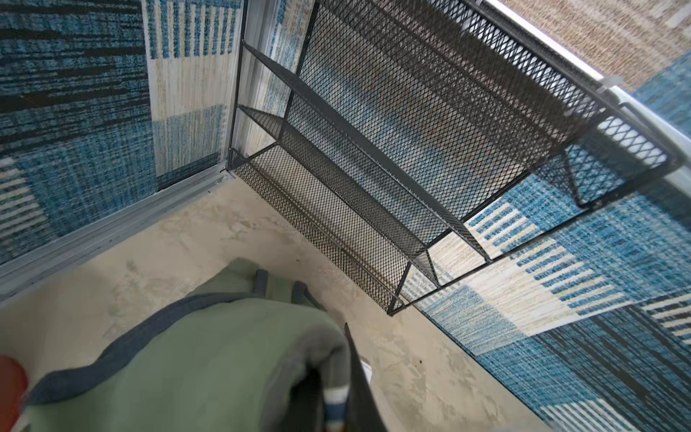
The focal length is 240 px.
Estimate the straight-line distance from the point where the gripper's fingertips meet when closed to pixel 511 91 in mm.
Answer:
297

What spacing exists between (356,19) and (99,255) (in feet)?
1.413

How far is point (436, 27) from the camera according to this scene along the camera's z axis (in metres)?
0.263

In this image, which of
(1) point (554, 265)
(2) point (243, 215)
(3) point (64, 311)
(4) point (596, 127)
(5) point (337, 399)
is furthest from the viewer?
(2) point (243, 215)

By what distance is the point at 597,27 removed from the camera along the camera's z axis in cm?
22.2

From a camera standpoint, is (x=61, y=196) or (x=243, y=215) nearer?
(x=61, y=196)

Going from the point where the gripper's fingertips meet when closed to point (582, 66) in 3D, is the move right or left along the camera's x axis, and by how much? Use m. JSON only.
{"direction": "right", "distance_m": 0.222}

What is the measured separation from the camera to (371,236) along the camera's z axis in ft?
1.480

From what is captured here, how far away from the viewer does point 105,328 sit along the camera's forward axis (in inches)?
10.75

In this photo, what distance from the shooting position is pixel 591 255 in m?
0.311

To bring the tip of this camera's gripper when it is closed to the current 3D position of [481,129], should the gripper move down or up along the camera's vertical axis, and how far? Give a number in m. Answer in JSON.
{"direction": "up", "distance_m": 0.140}

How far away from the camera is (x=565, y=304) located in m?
0.356

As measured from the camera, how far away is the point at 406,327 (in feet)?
1.471

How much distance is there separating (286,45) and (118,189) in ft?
1.069

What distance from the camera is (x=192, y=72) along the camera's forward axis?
34.0 centimetres

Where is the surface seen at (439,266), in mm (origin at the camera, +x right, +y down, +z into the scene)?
(190, 95, 433)

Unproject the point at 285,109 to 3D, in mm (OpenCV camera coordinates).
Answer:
(-86, -167, 431)

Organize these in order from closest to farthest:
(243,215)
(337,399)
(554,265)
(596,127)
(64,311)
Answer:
1. (337,399)
2. (596,127)
3. (64,311)
4. (554,265)
5. (243,215)

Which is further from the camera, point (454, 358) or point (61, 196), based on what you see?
point (454, 358)

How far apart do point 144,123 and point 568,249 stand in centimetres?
59.1

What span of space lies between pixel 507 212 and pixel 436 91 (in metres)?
0.189

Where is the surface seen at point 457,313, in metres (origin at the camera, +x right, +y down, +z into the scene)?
(0.233, 0.183, 0.455)

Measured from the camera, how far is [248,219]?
1.433ft

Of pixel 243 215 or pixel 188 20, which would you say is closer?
pixel 188 20

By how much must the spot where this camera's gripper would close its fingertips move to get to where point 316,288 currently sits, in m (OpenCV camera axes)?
(-0.031, 0.077, 0.319)

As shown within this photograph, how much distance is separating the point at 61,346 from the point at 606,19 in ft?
1.994

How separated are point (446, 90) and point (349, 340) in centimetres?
29.2
